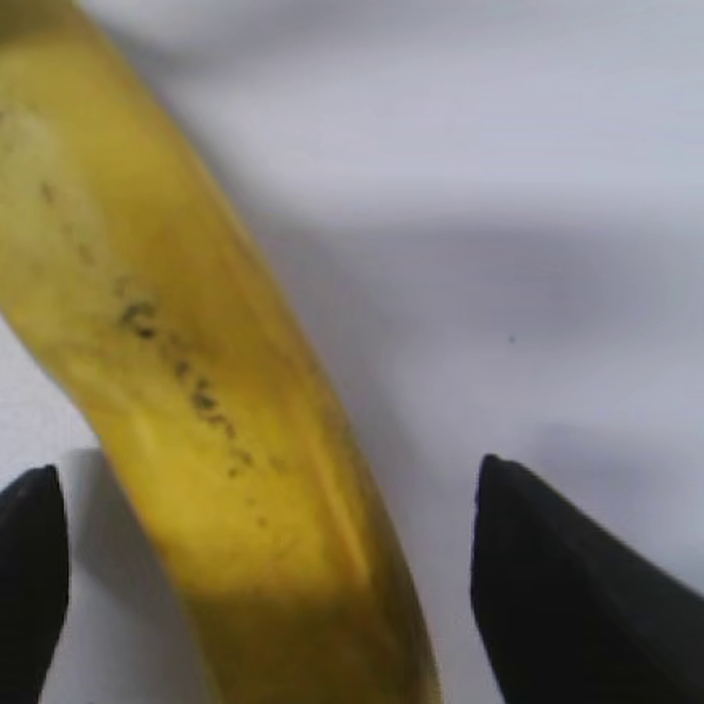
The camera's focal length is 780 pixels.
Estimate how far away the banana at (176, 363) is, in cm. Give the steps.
Real span ≈ 3.2 cm
Endpoints: (85, 415), (286, 301)
Span in pixels = √((286 − 85)² + (415 − 301)²) = 231 px
Depth = focal length × real span / span in pixels = 780 × 3.2 / 231 = 10.8 cm
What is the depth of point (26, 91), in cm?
10.2
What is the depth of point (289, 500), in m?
0.102
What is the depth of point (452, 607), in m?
0.148
